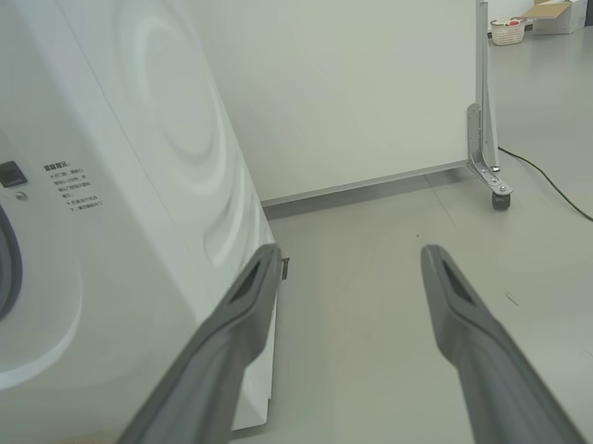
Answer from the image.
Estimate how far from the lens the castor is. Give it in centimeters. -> 83.5 cm
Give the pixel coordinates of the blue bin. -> No blue bin in this image
